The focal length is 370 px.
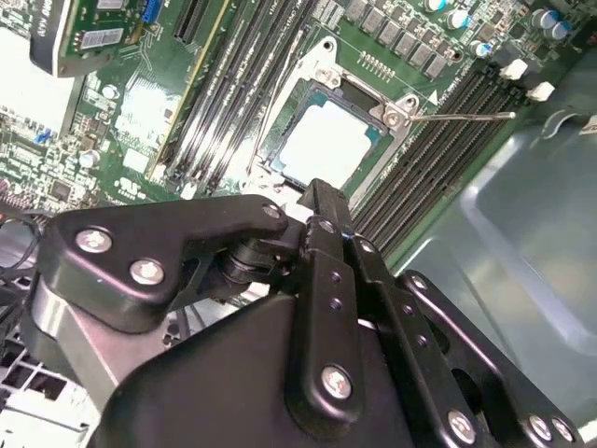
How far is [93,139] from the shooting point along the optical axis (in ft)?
0.729

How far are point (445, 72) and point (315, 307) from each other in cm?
18.0

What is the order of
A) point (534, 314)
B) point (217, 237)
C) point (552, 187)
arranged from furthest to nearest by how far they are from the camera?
1. point (552, 187)
2. point (534, 314)
3. point (217, 237)

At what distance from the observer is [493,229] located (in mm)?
203

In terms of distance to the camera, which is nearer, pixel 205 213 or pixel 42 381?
pixel 205 213

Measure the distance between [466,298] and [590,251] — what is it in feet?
0.203

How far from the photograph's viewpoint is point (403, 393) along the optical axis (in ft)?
0.244

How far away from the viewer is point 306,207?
0.154m

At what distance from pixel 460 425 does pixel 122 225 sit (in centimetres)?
7.5

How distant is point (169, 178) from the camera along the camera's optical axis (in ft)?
0.713

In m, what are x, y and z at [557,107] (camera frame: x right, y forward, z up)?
(0.142, 0.200, 0.063)

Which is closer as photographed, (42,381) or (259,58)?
(259,58)

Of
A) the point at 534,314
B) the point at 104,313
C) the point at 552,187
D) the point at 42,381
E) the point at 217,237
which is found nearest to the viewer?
the point at 104,313

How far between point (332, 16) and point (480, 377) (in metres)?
0.178

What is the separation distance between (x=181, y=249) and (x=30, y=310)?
32 mm

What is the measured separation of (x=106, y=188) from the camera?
0.790 ft

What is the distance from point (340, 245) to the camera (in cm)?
11.8

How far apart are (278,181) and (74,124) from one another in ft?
0.418

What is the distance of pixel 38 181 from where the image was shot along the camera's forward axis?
0.239 meters

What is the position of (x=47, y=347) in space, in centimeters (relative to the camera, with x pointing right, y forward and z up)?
(-5.1, 7.5, -2.6)

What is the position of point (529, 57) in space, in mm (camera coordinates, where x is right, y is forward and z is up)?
(127, 199, 90)

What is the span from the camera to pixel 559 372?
0.135 m

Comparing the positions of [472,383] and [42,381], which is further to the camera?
[42,381]
